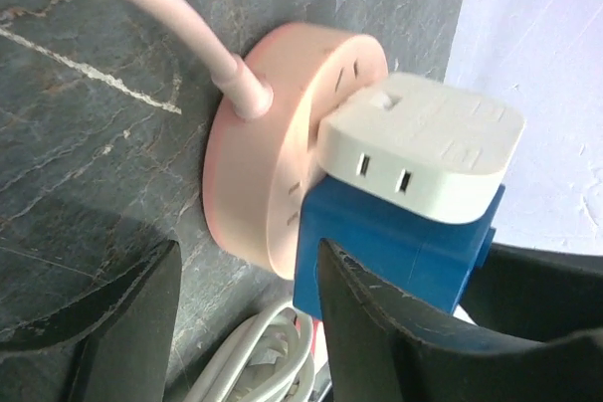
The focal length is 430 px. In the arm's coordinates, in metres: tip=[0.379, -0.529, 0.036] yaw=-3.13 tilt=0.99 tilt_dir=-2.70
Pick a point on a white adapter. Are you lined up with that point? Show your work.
White adapter: at (419, 139)
Spot straight below the gripper: (224, 239)
Error right in the image ≈ 0.047 m
Error up in the image ≈ 0.033 m
Image right, in the arm's axes = (cos(yaw), sin(yaw)) = (cos(-3.13), sin(-3.13)) = (-1.000, -0.012)
Image up, in the arm's axes = (-sin(yaw), cos(yaw)) = (0.012, -1.000)
Move = error right * image right + error up * image up = 0.047 * (-1.000, -0.012) + 0.033 * (0.012, -1.000) = (-0.047, -0.034) m
Goal = tip + move = (0.379, -0.529) + (-0.047, -0.034) = (0.332, -0.563) m
Length of the move = sqrt((-0.047)^2 + (-0.034)^2) = 0.058 m
Lined up (within 0.02 m)? 0.058 >= 0.02, so no
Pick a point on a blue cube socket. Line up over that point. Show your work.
Blue cube socket: at (422, 254)
Spot straight below the gripper: (224, 239)
Error right in the image ≈ 0.036 m
Error up in the image ≈ -0.002 m
Image right, in the arm's axes = (cos(yaw), sin(yaw)) = (cos(-3.13), sin(-3.13)) = (-1.000, -0.012)
Image up, in the arm's axes = (-sin(yaw), cos(yaw)) = (0.012, -1.000)
Move = error right * image right + error up * image up = 0.036 * (-1.000, -0.012) + (-0.002) * (0.012, -1.000) = (-0.036, 0.002) m
Goal = tip + move = (0.379, -0.529) + (-0.036, 0.002) = (0.343, -0.527) m
Length of the move = sqrt((-0.036)^2 + 0.002^2) = 0.036 m
Already lined up (within 0.02 m)? 0.036 >= 0.02, so no
